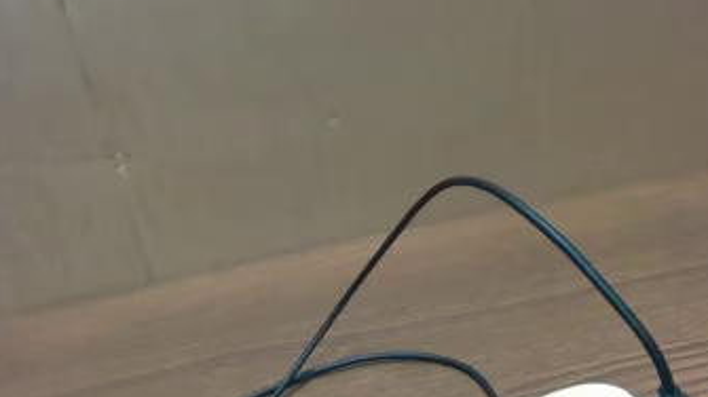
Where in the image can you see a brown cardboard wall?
[324,55]

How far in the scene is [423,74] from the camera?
603mm

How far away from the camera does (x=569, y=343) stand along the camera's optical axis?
426 millimetres

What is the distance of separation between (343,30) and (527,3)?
15.7 cm

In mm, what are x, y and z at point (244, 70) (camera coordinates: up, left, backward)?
(108, 93, -592)

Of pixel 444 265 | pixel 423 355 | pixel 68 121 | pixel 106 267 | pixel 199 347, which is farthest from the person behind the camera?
pixel 106 267

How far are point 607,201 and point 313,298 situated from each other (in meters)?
0.277

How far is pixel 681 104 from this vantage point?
24.59 inches

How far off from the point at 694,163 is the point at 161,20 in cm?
49.7

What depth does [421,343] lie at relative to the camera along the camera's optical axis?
459 millimetres

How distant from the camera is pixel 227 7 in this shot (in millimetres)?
575

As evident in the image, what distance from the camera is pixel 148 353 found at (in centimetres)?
52.2

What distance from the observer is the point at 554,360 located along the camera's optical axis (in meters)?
0.413

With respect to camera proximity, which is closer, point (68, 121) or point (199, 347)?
point (199, 347)

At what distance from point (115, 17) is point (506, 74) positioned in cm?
33.3

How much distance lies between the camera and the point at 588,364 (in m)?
0.402

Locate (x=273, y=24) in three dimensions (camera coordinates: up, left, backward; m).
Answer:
(0.144, 0.066, -0.581)

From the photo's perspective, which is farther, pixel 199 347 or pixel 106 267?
pixel 106 267
